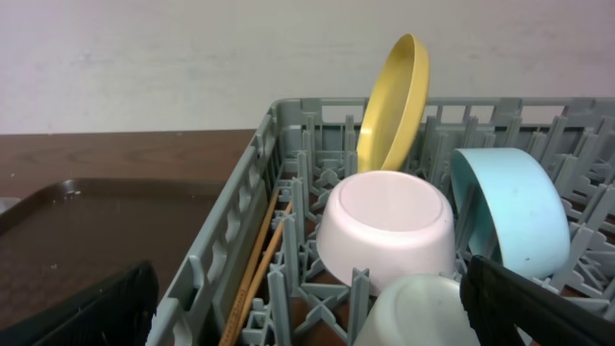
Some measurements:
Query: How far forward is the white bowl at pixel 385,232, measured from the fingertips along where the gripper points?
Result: 4.4 inches.
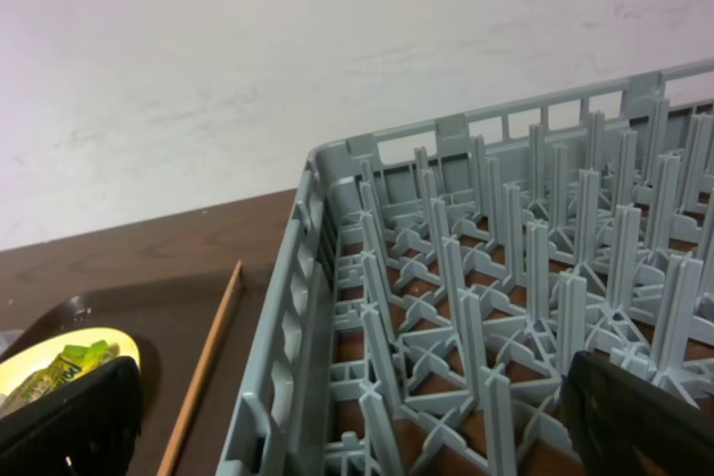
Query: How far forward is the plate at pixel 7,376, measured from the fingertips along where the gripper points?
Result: 8.5 inches.
